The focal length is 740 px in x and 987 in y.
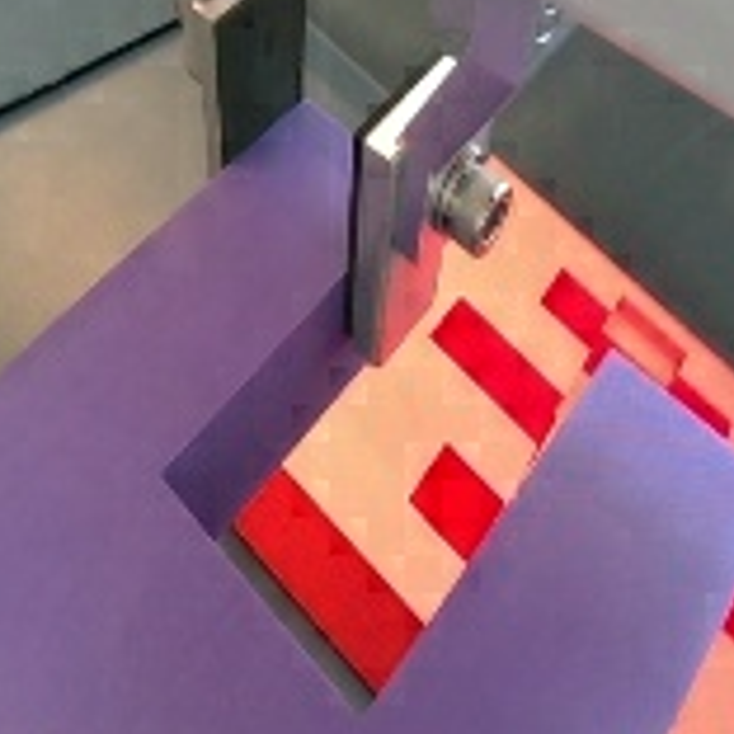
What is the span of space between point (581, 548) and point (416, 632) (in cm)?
17.1

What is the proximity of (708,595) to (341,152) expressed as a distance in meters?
0.091

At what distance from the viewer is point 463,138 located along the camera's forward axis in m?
0.125

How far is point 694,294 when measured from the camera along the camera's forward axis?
19.26 inches

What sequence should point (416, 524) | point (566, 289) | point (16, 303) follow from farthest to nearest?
point (566, 289) → point (16, 303) → point (416, 524)

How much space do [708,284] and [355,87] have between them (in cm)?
25.2

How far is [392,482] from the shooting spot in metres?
0.300

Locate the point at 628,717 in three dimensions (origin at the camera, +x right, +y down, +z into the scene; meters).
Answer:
(0.036, 0.036, 0.104)

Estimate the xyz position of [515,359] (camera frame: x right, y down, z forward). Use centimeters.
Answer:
(7.1, -0.2, 37.1)

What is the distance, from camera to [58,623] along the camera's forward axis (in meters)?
0.102

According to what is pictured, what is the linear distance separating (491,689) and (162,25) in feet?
1.510

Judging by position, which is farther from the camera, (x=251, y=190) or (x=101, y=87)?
(x=101, y=87)

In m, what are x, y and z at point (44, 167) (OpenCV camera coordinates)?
(-0.178, -0.083, 0.390)

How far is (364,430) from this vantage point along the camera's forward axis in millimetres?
307

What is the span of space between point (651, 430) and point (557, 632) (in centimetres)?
3.5

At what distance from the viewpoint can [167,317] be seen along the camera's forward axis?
13.0cm

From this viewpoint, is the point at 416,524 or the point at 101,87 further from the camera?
the point at 101,87

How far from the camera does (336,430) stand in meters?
0.302

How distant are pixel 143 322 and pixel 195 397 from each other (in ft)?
0.054

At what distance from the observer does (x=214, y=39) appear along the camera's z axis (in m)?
0.133

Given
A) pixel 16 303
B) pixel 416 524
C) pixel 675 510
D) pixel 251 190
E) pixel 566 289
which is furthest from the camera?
pixel 566 289

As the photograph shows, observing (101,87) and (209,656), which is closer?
(209,656)

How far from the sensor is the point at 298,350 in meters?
0.135
